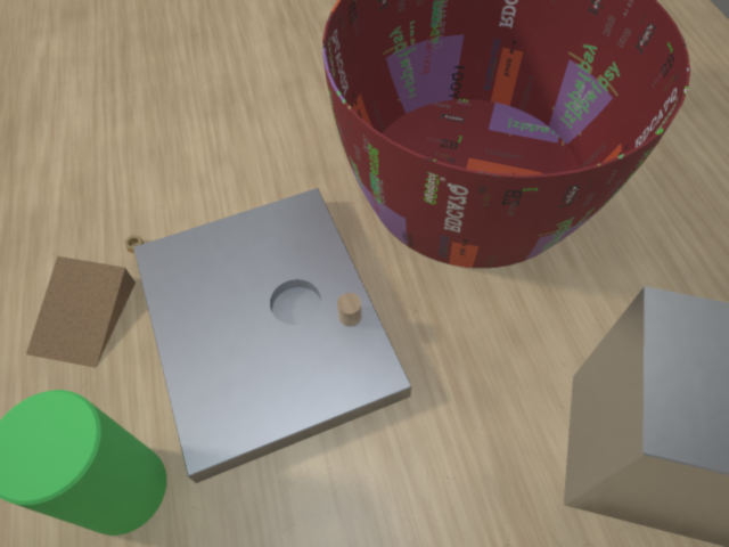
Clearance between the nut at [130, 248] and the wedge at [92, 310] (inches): 0.8 inches
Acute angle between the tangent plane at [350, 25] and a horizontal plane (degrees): 85 degrees
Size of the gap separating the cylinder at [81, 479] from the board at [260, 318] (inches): 0.5 inches
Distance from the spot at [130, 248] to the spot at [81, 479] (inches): 6.8 inches
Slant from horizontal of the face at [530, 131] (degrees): 0 degrees
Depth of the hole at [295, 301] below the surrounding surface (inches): 0.4 inches
